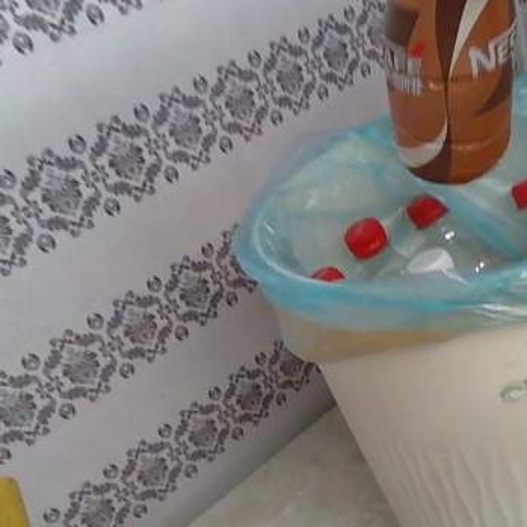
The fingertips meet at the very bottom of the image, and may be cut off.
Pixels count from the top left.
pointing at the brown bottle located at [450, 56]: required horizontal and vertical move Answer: Right: 54mm, then up: 53mm.
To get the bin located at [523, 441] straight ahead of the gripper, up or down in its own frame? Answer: Down.
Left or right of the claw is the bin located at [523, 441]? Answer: Right.
